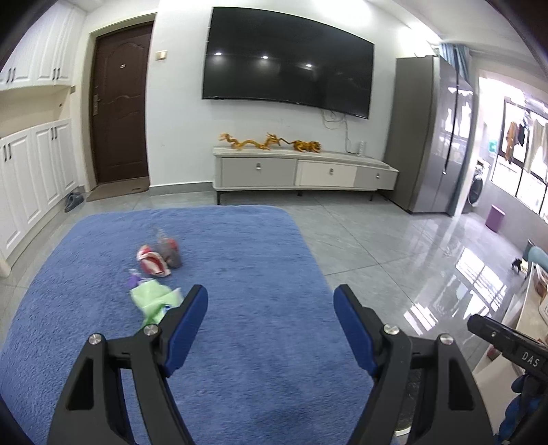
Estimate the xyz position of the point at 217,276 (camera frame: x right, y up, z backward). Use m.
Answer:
(-0.082, -0.070, -0.307)

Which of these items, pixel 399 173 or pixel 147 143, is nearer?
pixel 147 143

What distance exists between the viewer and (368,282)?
96.8cm

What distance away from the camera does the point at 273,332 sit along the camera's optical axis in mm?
234

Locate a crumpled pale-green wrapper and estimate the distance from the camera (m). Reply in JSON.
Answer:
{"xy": [154, 301], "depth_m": 0.209}

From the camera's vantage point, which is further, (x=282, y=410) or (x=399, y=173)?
(x=399, y=173)

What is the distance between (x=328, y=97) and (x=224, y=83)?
0.901 m

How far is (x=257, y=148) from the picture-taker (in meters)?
1.592

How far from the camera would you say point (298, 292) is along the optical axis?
0.962 feet

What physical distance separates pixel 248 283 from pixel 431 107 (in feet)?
7.172

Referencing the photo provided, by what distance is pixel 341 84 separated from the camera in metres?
1.480

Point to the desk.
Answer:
[492, 383]

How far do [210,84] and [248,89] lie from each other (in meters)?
0.299

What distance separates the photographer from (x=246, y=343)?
21.8 cm

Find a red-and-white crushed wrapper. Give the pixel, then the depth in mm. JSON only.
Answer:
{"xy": [152, 262], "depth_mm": 282}

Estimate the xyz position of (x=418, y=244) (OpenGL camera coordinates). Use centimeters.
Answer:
(113.1, -10.4, -133.5)

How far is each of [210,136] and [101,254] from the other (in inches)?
58.76

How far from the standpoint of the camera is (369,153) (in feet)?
6.536

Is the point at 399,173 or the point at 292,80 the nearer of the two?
the point at 292,80

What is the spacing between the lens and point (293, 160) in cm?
155.8
